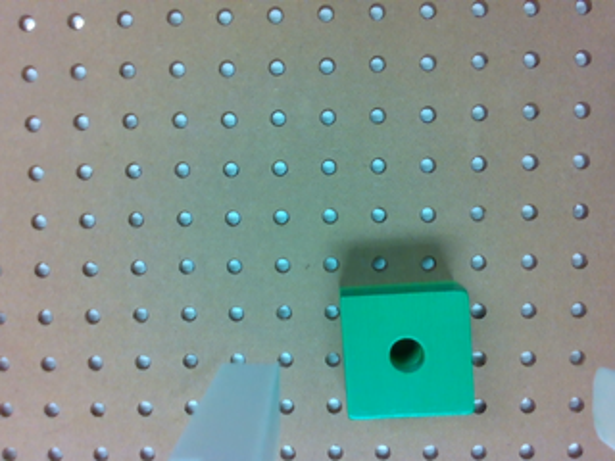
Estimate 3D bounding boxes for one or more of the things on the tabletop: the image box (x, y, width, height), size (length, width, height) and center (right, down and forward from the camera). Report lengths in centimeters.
1. green block: [340, 282, 135, 137]; [6.0, 5.8, 3.0]; [4.6, 5.5, 28.6] cm

